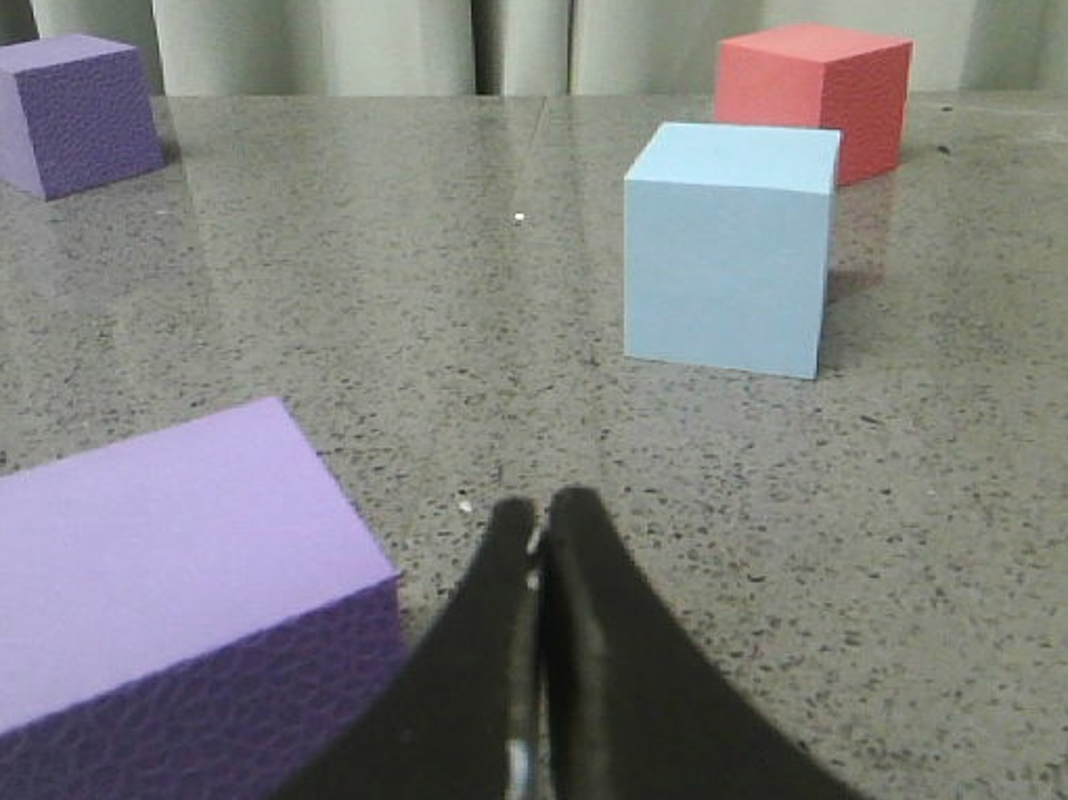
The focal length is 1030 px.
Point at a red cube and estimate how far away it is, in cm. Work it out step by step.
Location: (817, 91)
Opposite edges: (715, 86), (905, 116)
Span in pixels = √((905 - 715)² + (116 - 86)²) = 192 px
True span ≈ 8.7 cm
Distance from the camera = focal length · true span / span in pixels = 1030 · 8.7 / 192 = 46.7 cm
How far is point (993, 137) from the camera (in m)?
0.523
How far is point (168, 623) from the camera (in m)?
0.143
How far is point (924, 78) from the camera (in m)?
0.611
